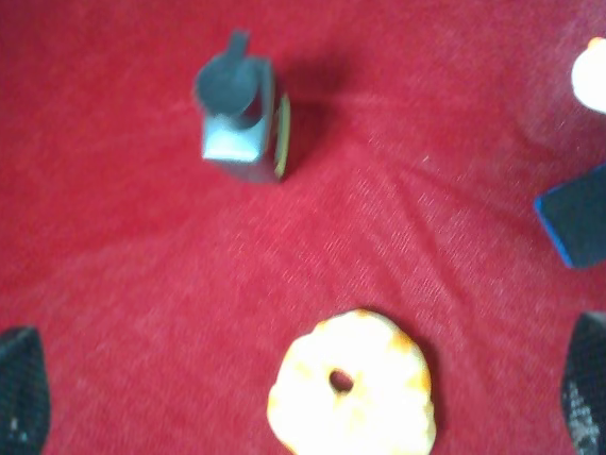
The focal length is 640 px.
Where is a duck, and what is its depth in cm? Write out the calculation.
Location: (598, 76)
Endpoints: (596, 37), (596, 111)
Size in the image = 111 − 37 = 74 px
Real size ≈ 4.9 cm
Distance = focal length × real size / size in the image = 640 × 4.9 / 74 = 42.4 cm
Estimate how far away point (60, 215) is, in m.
0.471
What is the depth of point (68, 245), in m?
0.471
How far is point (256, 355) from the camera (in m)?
0.458
